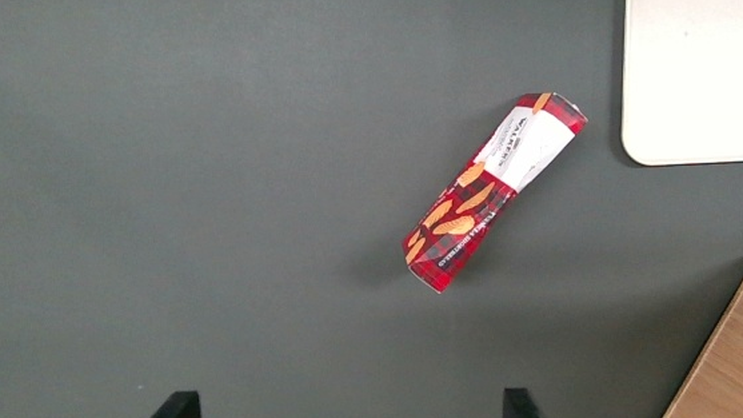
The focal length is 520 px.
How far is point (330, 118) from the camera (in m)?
0.564
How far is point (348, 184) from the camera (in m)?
0.577
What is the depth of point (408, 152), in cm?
57.0
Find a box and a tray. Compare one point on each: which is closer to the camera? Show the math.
Box: pixel (490, 188), depth ≈ 48.9 cm
Tray: pixel (723, 28), depth ≈ 54.1 cm
Depths: 48.9 < 54.1
Answer: box
